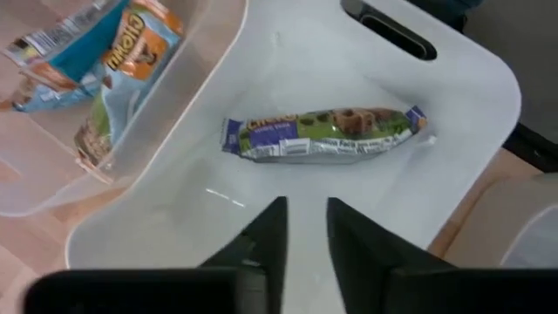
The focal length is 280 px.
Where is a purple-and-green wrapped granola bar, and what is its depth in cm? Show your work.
Position in the image: (324, 134)
Endpoints: (223, 144), (418, 130)
Size in the image = sqrt((418 - 223)**2 + (144 - 130)**2) = 196 px
Actual size ~ 12.9 cm
Distance = focal length * actual size / size in the image = 280 * 12.9 / 196 = 18.4 cm
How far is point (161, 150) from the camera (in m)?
0.16
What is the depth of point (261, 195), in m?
0.21
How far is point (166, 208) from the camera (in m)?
0.21
